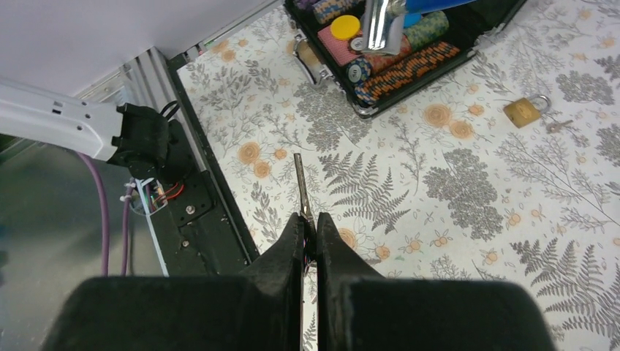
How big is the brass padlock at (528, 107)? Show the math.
True size ≈ 6.3 cm
Edges: (509, 118), (548, 98)
Size in pixels = √((548 − 509)² + (118 − 98)²) = 44 px
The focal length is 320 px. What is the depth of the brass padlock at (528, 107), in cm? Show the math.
Distance = focal length × true size ÷ size in pixels = 320 × 6.3 ÷ 44 = 45.8 cm
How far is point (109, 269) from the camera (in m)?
0.519
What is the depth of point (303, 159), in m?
0.503
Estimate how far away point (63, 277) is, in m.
0.535
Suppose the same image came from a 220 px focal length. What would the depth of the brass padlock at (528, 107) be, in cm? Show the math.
Distance = focal length × true size ÷ size in pixels = 220 × 6.3 ÷ 44 = 31.5 cm
